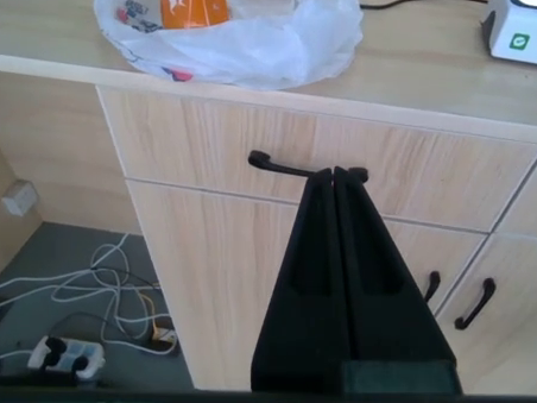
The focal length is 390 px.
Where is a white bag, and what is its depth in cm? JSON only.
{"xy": [283, 46], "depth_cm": 29.4}
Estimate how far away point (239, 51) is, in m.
0.29
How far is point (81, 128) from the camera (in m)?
1.03
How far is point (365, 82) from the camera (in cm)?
38.2
